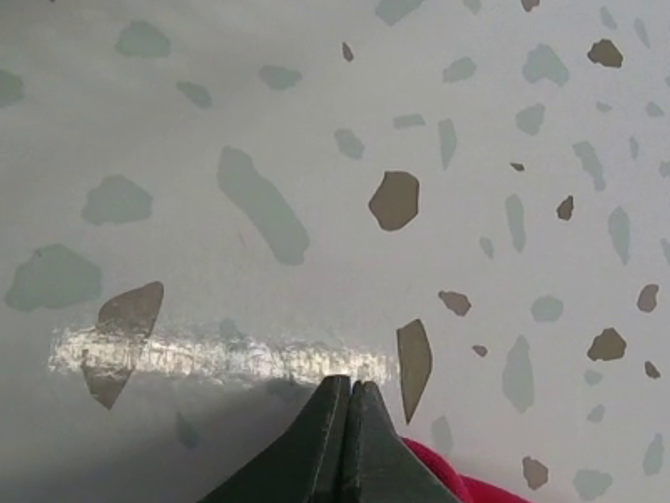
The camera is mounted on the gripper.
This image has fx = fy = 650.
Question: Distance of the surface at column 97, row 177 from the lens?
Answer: Approx. 14 cm.

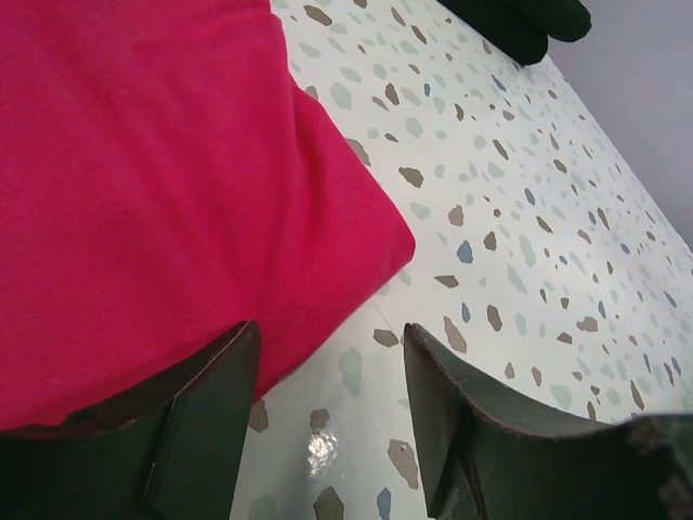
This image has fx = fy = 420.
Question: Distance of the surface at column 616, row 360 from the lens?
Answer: Approx. 30 cm.

